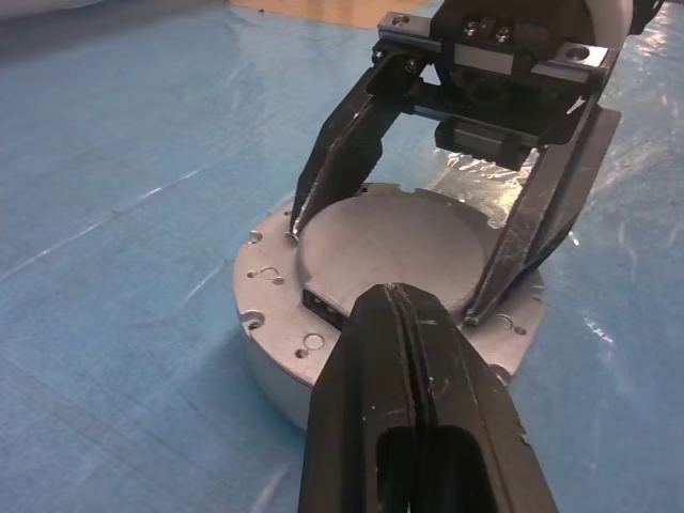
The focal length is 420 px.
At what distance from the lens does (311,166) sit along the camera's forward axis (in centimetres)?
14.9

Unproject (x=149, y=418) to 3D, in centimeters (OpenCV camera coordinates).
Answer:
(-6.1, 4.9, 13.0)

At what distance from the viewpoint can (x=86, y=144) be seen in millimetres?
265

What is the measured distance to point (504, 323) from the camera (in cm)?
11.3

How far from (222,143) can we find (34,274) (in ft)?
0.43

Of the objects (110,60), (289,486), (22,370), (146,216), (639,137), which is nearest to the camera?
(289,486)

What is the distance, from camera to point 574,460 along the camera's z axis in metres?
0.12

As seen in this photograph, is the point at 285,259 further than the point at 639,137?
No

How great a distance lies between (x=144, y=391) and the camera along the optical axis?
13.7 centimetres

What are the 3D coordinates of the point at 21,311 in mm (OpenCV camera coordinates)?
(-127, 19, 162)

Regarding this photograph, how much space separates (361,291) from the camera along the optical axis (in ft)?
0.38

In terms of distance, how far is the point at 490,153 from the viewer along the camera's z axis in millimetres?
155

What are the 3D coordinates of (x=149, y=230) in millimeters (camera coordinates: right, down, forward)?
(-94, -16, 200)

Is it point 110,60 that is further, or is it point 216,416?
point 110,60

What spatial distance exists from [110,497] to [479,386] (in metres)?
0.11

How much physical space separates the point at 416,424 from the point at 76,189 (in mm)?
238

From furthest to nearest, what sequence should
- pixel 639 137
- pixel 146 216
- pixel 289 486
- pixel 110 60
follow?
pixel 110 60 → pixel 639 137 → pixel 146 216 → pixel 289 486

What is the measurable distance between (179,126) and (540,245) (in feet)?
0.84

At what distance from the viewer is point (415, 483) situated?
6.2 cm

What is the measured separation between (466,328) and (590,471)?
5.8 centimetres

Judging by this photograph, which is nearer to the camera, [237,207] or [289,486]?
[289,486]

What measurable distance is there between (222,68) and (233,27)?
0.15 m

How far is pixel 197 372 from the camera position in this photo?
142 mm
